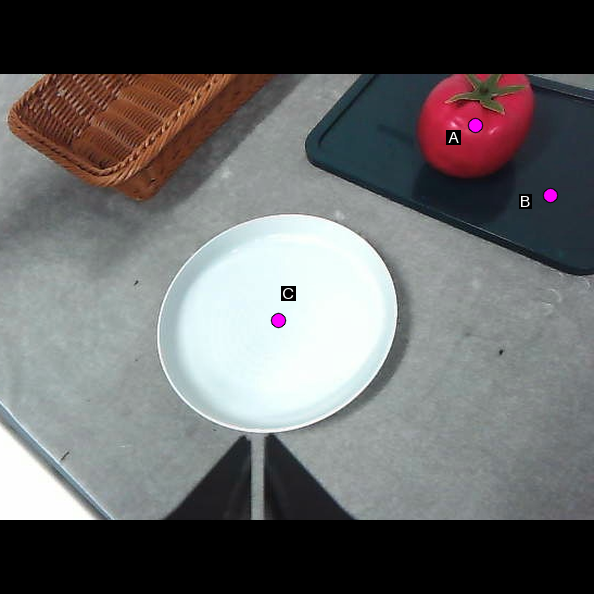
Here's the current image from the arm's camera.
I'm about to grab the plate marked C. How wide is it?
~0.185 meters
